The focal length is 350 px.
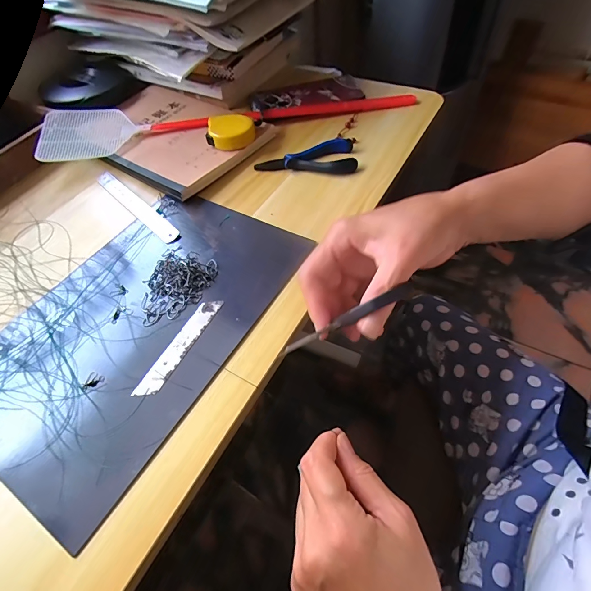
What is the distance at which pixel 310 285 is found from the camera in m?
0.26

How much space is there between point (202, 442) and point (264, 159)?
0.34 m

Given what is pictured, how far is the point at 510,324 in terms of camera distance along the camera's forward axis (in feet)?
4.01

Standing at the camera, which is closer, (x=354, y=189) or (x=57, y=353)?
(x=57, y=353)

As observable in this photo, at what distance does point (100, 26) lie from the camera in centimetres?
48.3

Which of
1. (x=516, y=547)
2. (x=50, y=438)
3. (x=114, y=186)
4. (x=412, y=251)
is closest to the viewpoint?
(x=412, y=251)

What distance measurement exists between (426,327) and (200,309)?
0.45 meters

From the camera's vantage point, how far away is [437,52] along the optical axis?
0.93 metres

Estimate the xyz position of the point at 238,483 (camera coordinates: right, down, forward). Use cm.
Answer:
(-15.7, 52.2, 96.3)

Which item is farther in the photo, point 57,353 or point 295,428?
point 295,428

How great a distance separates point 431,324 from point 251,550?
750mm

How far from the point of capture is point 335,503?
0.20m

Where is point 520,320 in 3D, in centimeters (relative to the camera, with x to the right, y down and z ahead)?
(79.3, 8.8, 122.1)

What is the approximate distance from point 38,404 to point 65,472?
0.06 meters

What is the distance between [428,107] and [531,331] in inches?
40.15

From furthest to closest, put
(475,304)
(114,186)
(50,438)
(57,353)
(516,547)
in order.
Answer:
1. (475,304)
2. (114,186)
3. (516,547)
4. (57,353)
5. (50,438)

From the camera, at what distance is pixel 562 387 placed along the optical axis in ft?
1.65

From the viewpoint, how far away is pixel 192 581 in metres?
0.84

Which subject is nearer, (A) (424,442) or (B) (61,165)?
(B) (61,165)

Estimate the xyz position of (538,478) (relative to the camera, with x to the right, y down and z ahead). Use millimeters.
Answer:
(273, 206, 391)

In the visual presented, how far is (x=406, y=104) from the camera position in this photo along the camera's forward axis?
499 millimetres

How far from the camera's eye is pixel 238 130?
43.0 cm

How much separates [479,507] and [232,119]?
55.7cm
